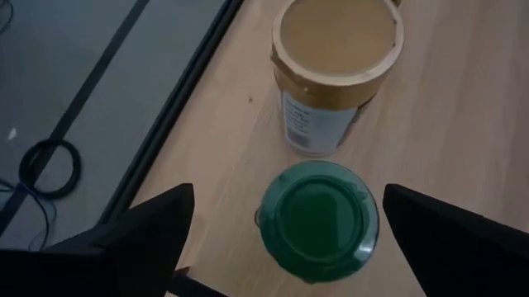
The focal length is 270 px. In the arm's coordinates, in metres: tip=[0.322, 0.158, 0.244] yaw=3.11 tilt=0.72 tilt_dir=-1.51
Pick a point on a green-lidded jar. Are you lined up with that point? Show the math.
Green-lidded jar: at (319, 216)
Spot straight below the gripper: (291, 197)
Offset right in the image ≈ 0.010 m
Offset up in the image ≈ -0.009 m
Image right, in the arm's axes = (cos(yaw), sin(yaw)) = (cos(3.11), sin(3.11)) = (-1.000, 0.032)
Image up, in the arm's axes = (-sin(yaw), cos(yaw)) = (-0.032, -1.000)
Move = offset right * image right + offset up * image up = 0.010 * (-1.000, 0.032) + (-0.009) * (-0.032, -1.000) = (-0.010, 0.009) m
Goal = tip + move = (0.322, 0.158) + (-0.010, 0.009) = (0.312, 0.167) m
Length of the move = sqrt((-0.010)^2 + 0.009^2) = 0.013 m
Lined up (within 0.02 m)? 0.013 < 0.02, so yes
